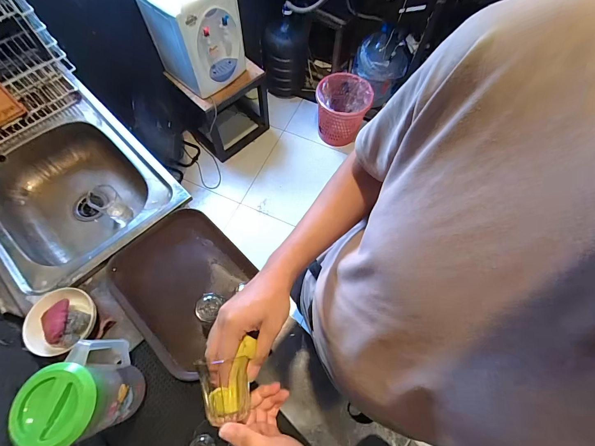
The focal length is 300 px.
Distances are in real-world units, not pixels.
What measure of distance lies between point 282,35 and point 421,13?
0.794 metres

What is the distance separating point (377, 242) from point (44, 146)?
116.8 centimetres

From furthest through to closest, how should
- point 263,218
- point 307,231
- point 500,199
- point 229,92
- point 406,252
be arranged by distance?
point 263,218 → point 229,92 → point 307,231 → point 406,252 → point 500,199

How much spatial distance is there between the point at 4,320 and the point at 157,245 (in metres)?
0.343

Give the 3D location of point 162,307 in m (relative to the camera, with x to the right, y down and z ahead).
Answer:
(-0.354, 0.221, 0.780)

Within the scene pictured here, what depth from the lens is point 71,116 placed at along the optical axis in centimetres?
95.6

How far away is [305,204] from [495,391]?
1.504 m

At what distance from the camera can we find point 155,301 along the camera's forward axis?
2.562 ft

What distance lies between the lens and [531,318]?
0.630 feet

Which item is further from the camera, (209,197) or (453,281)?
(209,197)

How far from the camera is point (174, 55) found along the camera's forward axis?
1.300m

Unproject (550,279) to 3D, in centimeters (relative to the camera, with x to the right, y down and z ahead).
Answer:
(15.3, 3.5, 18.1)

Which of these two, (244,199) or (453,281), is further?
(244,199)

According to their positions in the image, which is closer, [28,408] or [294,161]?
[28,408]

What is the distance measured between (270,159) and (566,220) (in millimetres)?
1713

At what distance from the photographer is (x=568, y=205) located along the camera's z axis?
173 mm

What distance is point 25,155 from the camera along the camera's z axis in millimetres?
948

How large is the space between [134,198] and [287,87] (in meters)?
1.278

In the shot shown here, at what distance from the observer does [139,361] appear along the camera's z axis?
702mm

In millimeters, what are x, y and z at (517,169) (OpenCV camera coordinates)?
(142, -34, 193)

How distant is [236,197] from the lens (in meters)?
1.691

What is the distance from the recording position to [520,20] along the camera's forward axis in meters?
0.189

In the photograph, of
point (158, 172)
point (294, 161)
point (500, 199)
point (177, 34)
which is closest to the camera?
point (500, 199)
